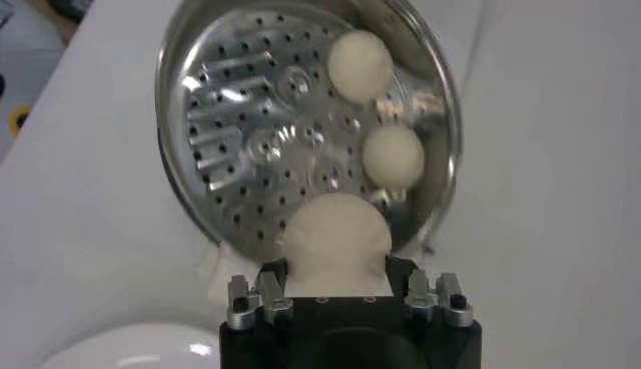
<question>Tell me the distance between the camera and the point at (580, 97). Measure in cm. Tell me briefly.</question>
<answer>47.0 cm or so.</answer>
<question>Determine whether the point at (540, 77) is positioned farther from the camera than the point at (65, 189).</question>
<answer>yes</answer>
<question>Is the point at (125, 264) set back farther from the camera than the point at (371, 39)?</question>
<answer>yes</answer>
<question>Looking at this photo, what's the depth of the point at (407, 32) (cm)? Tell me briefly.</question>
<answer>Maybe 36.0 cm.</answer>
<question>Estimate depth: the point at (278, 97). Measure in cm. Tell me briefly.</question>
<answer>35.2 cm or so.</answer>
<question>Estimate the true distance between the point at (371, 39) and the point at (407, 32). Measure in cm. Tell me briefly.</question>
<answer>They're about 4.3 cm apart.</answer>
